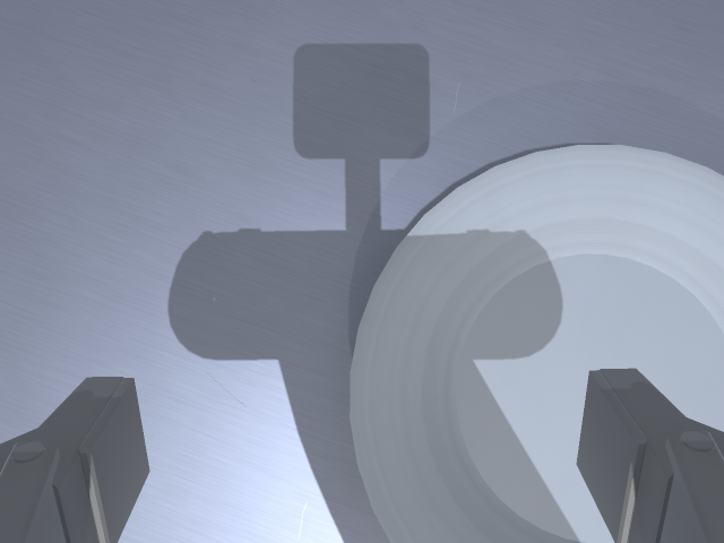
> How far does the camera sit from the plate located at 529,336? Round it.
From the viewpoint of this photo, the plate located at 529,336 is 31 cm away.
> How far does the camera sit from the spot at 458,368? Round it.
From the viewpoint of this photo, the spot at 458,368 is 31 cm away.
> How far does the camera sit from the spot at 498,190? Round it.
From the viewpoint of this photo, the spot at 498,190 is 30 cm away.
> How far does the camera sit from the spot at 210,277? Round it.
From the viewpoint of this photo, the spot at 210,277 is 32 cm away.
> How far does the camera sit from the spot at 10,71? Round it.
From the viewpoint of this photo, the spot at 10,71 is 33 cm away.
> How far does the camera sit from the spot at 49,395? Round it.
From the viewpoint of this photo, the spot at 49,395 is 31 cm away.
